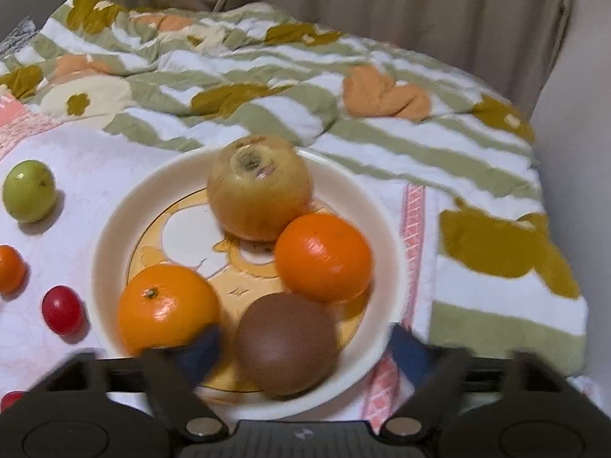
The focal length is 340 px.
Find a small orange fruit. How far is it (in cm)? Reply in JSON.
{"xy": [324, 260], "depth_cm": 18.4}
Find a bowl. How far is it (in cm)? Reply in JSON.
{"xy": [165, 219], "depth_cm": 23.8}
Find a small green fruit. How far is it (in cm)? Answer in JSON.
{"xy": [28, 190], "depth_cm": 20.4}
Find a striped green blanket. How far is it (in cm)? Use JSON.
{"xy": [175, 80], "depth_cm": 69.6}
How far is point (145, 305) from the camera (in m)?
0.152
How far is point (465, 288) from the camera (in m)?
0.365
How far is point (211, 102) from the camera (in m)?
0.638
